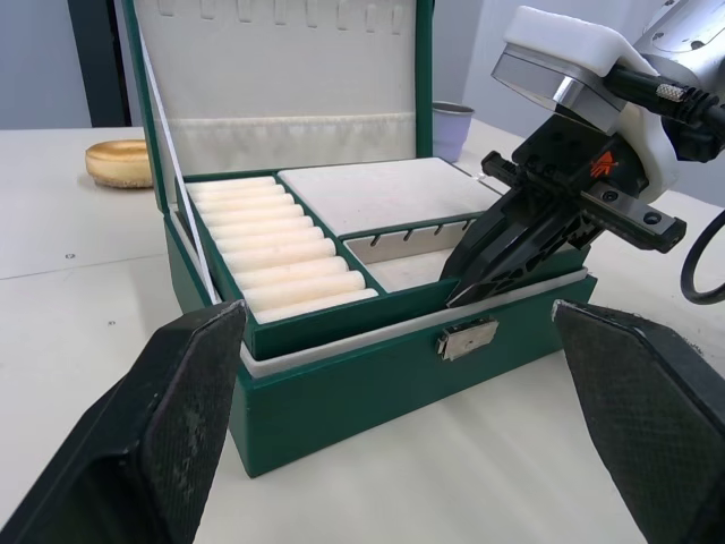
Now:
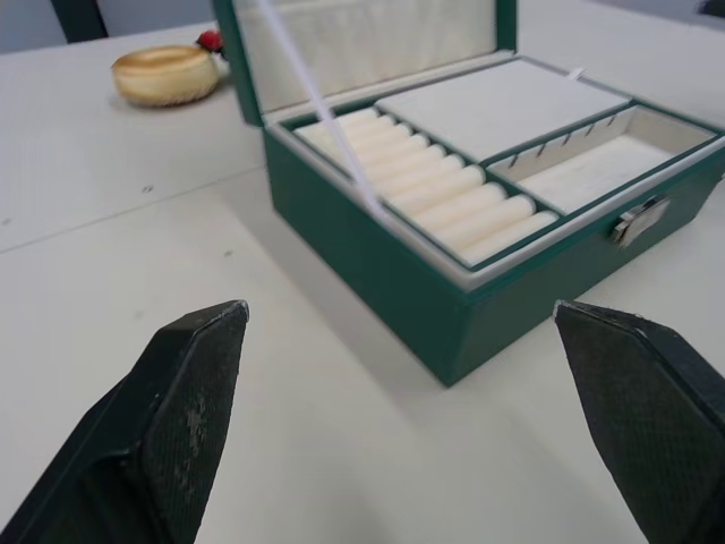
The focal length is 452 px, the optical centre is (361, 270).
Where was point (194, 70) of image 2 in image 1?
hidden
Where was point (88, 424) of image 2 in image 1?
on the gripper
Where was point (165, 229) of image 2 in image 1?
[64, 293]
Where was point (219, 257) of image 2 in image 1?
[98, 325]
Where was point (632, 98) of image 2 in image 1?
hidden
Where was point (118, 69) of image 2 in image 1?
[88, 153]
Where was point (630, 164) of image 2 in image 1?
hidden
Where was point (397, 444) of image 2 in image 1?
hidden
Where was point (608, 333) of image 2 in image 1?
on the gripper
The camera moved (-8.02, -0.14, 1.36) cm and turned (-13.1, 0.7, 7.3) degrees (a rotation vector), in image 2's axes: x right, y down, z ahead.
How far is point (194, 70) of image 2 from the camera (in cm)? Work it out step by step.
Match in image 1: hidden, so can't triangulate
Estimated depth: about 40.3 cm
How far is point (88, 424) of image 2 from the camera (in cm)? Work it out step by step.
Match in image 1: it moves with the camera, so can't triangulate
Estimated depth: about 5.8 cm
